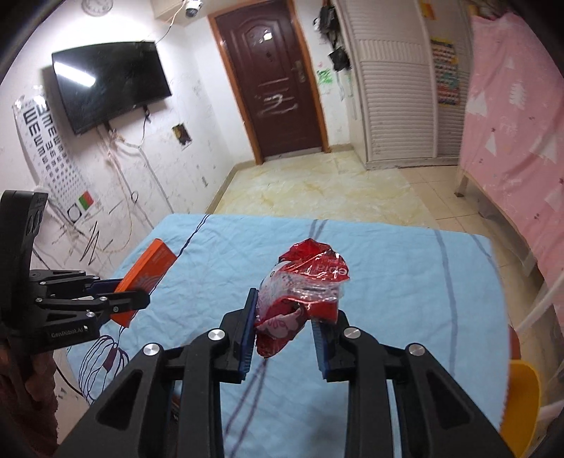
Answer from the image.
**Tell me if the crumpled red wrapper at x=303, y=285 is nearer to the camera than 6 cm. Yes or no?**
No.

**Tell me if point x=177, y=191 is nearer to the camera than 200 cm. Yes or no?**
Yes.

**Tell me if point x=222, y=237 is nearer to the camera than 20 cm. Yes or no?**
No.

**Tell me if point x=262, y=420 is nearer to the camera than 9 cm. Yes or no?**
No.

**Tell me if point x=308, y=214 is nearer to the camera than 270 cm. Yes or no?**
Yes.

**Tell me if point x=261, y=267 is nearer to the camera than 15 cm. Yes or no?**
No.

